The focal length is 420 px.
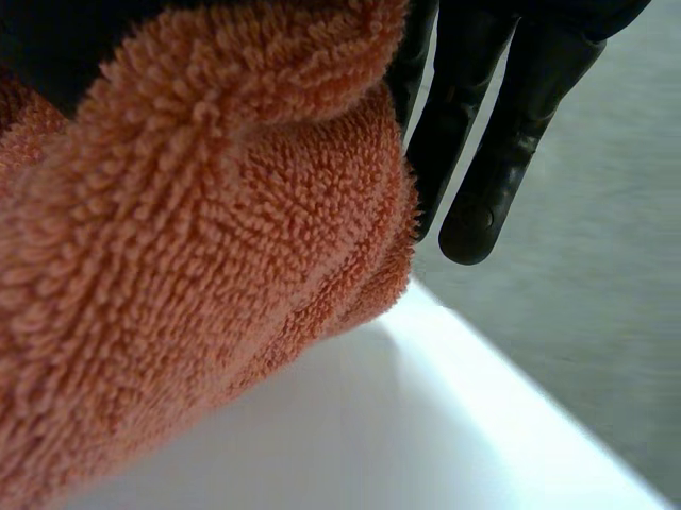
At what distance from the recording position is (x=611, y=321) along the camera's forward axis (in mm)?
624

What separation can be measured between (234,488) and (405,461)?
6.6 centimetres

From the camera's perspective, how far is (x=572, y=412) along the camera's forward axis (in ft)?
2.175

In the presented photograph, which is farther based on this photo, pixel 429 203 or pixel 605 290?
pixel 605 290

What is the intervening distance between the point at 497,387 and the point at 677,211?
545mm

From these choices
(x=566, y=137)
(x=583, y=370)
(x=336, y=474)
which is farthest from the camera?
(x=583, y=370)

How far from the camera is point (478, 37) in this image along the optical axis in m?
0.106

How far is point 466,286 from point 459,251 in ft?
1.561

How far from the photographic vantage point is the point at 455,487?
5.99 inches

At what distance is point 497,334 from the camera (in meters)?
0.595

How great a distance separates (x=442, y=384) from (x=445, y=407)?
2.3 centimetres

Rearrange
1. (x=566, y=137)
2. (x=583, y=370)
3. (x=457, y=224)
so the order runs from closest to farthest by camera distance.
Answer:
(x=457, y=224) → (x=566, y=137) → (x=583, y=370)

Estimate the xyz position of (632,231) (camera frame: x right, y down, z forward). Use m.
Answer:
(0.417, -0.029, 0.586)

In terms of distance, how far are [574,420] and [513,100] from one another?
72.4 centimetres

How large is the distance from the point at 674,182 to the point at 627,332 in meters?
0.229

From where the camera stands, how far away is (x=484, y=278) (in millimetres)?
568

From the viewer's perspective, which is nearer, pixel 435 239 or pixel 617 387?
pixel 435 239

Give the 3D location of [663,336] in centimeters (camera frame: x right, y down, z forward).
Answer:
(51.2, 13.3, 65.0)

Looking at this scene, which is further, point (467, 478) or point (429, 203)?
point (467, 478)

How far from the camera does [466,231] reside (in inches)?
4.44

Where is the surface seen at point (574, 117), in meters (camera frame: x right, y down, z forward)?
(0.299, -0.169, 0.523)

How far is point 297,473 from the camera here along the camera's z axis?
0.144 meters

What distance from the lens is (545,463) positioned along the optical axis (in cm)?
17.6
